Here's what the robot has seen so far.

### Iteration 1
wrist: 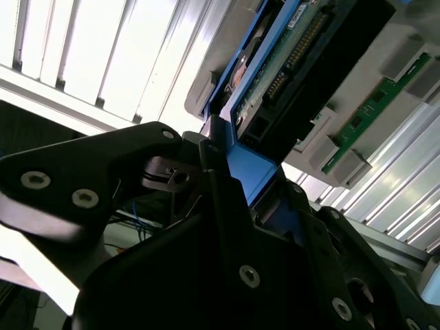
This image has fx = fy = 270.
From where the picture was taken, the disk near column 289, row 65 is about 0.10 m away.
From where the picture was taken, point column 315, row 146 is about 0.29 m away.
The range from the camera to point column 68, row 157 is 0.08 m.
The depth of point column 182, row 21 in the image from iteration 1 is 0.24 m.

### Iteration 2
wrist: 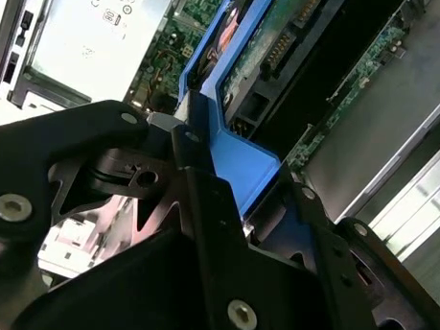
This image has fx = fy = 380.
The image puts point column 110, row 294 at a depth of 0.06 m.
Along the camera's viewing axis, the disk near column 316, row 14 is 0.12 m out.
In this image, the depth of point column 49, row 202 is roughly 0.07 m.
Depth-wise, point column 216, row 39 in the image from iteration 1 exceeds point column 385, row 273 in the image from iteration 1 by 0.15 m.
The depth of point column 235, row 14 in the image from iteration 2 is 0.20 m.
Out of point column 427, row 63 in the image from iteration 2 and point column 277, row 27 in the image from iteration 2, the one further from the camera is point column 427, row 63 in the image from iteration 2.
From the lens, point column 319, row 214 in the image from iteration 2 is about 0.12 m away.
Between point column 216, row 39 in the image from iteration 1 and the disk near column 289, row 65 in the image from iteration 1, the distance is 0.16 m.
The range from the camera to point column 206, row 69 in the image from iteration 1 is 0.25 m.
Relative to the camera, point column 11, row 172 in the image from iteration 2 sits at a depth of 0.07 m.
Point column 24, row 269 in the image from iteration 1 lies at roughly 0.07 m from the camera.
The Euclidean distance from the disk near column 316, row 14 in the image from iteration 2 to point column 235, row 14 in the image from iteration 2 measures 0.09 m.
